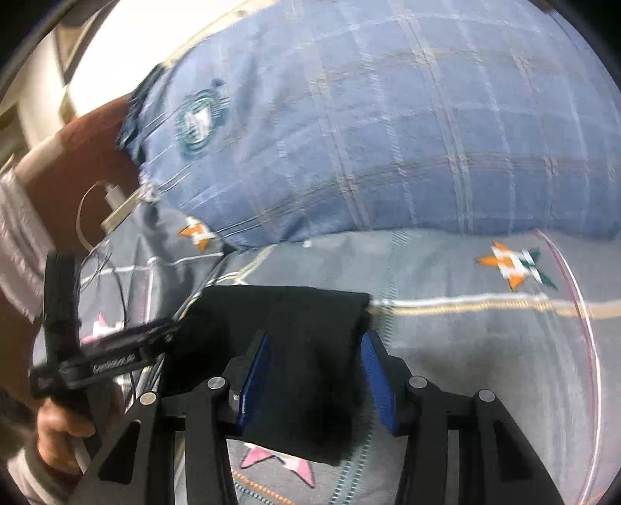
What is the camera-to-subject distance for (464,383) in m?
0.146

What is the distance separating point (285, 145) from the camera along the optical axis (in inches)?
12.34

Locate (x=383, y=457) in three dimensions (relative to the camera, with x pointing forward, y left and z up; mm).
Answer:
(129, -51, -130)

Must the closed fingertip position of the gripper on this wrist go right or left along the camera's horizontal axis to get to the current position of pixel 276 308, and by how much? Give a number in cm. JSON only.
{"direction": "left", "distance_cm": 3.2}

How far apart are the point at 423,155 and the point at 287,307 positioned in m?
0.249

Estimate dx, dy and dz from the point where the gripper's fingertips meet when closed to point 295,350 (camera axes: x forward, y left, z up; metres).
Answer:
(0.041, 0.014, -0.019)

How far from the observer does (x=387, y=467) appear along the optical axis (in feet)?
0.399

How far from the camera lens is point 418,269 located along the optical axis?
0.255m

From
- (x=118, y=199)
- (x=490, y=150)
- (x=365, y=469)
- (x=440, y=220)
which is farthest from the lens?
(x=118, y=199)

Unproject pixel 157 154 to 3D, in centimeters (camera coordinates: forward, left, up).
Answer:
(39.6, 33.8, 26.2)

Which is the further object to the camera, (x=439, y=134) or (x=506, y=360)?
(x=439, y=134)

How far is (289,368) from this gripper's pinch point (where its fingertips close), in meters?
0.049

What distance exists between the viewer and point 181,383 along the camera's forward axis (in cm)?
18.0

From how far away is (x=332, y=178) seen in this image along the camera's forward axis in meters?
0.315

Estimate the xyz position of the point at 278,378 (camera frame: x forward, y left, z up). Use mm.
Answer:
(159, 24, -75)

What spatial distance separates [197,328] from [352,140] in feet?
0.959

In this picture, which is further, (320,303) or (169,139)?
(169,139)

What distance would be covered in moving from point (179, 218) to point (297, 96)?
320 millimetres

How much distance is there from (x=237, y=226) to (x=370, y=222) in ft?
0.784

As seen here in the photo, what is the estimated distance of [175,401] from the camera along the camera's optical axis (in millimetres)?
65

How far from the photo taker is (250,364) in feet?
0.283

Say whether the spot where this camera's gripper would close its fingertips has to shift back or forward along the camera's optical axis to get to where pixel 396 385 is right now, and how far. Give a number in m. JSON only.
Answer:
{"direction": "back", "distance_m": 0.056}

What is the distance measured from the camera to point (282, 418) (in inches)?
5.44

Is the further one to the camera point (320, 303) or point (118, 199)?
point (118, 199)

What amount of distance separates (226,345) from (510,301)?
0.896ft

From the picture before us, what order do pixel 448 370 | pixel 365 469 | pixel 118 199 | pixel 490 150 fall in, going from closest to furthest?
pixel 365 469
pixel 448 370
pixel 490 150
pixel 118 199

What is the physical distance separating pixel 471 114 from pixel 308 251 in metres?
0.308
